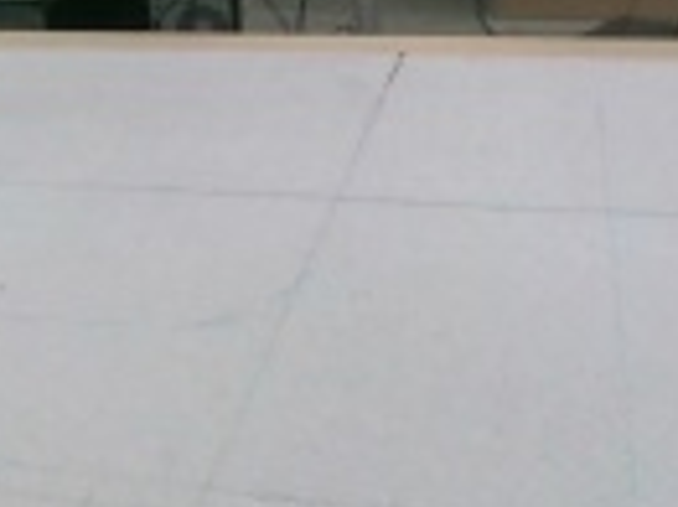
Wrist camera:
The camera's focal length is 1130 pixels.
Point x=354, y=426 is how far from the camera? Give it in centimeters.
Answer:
It's about 22.7 cm away.
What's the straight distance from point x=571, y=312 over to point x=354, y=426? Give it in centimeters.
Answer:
About 6.5 cm apart.
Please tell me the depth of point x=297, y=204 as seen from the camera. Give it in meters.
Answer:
Around 0.318 m.
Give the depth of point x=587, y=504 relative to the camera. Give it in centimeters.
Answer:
About 20.6 cm.
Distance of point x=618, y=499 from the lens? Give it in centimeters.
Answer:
20.7 cm from the camera.
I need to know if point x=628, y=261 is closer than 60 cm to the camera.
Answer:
Yes.
